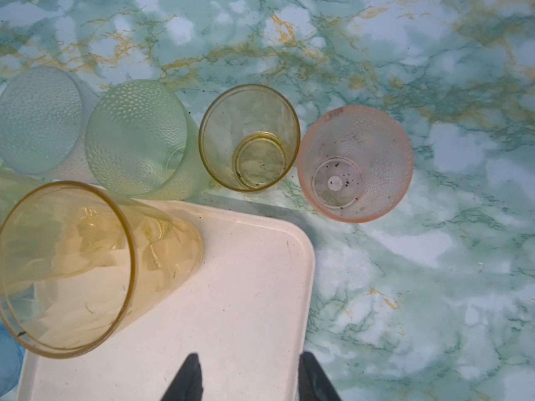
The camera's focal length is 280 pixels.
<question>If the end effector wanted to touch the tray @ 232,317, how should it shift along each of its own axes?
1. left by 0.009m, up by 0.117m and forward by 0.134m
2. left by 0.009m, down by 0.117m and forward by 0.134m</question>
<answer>2</answer>
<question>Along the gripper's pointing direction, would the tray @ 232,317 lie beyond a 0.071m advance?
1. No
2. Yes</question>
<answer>2</answer>
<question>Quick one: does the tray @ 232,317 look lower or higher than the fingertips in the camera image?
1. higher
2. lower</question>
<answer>1</answer>
